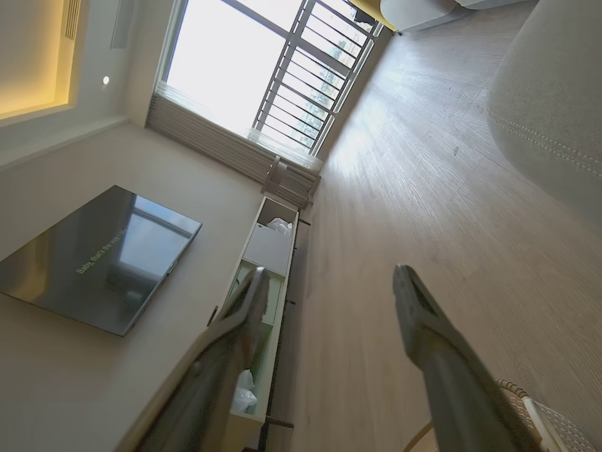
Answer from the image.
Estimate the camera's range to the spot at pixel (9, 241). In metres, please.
1.798m
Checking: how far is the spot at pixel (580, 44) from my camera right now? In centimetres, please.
23.3cm
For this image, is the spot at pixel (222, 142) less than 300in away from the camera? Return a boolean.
True
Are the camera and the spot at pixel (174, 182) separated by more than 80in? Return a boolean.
True
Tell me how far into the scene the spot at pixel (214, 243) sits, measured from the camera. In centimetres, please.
250.2cm
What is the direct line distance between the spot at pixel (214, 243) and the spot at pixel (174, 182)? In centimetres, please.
83.2cm
